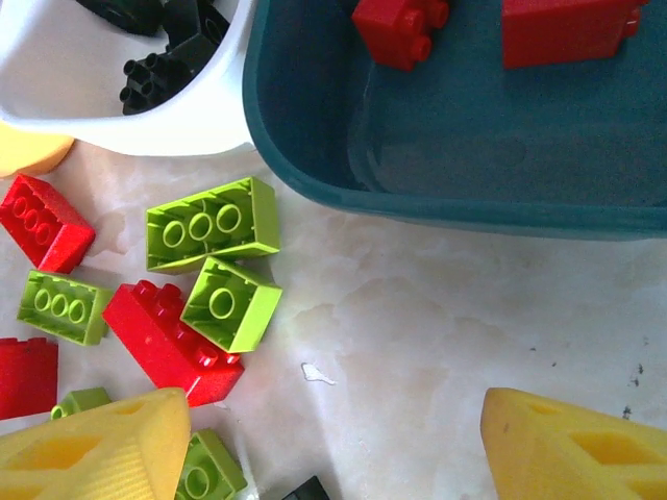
Q1. wondering how long the shiny lime brick at (227, 221) is
A1. 6.7 centimeters.

Q2. Next, the distance between the white container at (64, 57) and the teal bin at (464, 143).
A2. 22.8 centimeters.

Q3. How far is the teal bin at (464, 143) from me, looking through this camera?
A3. 16.5 centimeters.

